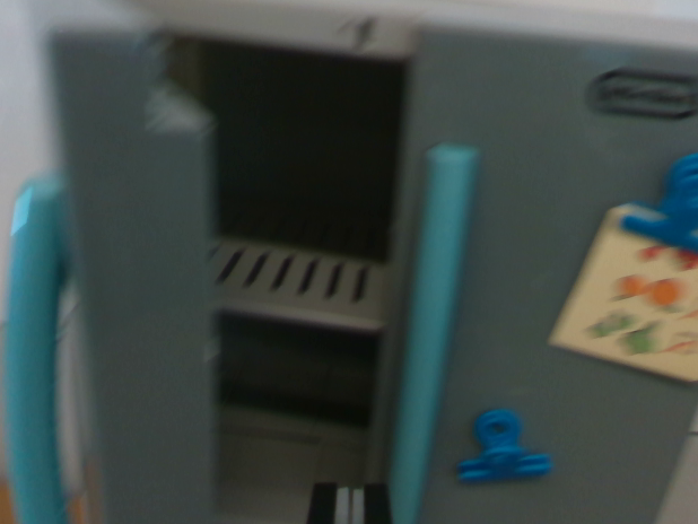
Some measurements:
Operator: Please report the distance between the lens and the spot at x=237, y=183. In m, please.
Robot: 0.586 m
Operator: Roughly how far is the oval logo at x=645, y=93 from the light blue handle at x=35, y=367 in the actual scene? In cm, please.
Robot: 26.5 cm
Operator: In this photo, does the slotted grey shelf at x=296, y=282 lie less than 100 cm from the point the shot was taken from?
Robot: Yes
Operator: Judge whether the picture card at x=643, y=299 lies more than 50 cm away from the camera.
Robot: No
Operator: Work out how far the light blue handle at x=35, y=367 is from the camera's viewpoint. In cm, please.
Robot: 24.6 cm
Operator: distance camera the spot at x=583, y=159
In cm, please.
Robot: 30.7 cm
